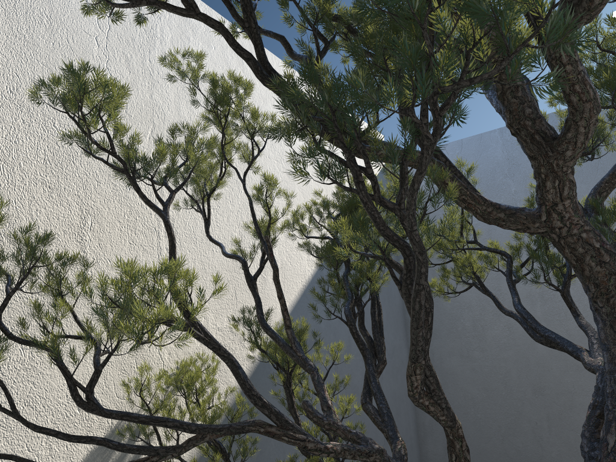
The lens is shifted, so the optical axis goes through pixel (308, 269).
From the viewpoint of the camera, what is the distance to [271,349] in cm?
197

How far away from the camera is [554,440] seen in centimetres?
393

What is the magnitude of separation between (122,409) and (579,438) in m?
3.29

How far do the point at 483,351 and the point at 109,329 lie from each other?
136 inches

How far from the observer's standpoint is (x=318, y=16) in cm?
152

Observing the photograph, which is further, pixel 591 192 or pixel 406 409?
pixel 406 409

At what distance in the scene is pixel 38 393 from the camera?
1811 millimetres

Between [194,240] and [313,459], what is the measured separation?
1226 millimetres

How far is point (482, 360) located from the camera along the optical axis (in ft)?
14.0

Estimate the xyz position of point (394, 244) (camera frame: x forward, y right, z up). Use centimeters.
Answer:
(114, 19, 5)

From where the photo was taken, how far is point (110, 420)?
6.67 ft

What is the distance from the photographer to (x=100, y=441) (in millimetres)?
1280

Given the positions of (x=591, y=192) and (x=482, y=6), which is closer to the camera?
(x=482, y=6)

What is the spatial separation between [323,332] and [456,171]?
213 centimetres

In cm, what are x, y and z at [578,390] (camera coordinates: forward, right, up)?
(388, 197, -88)

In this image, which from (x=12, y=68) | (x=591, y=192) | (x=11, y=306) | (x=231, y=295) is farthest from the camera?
(x=231, y=295)

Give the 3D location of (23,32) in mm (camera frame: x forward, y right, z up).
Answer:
(1987, -1061, 884)

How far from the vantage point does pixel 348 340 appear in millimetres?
3729

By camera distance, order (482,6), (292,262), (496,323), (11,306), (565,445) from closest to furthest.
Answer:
(482,6), (11,306), (292,262), (565,445), (496,323)

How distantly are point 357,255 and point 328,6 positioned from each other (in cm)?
70

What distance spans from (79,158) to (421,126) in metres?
1.69

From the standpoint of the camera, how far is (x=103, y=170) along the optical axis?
7.19ft

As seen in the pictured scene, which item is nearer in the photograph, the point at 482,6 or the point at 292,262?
the point at 482,6
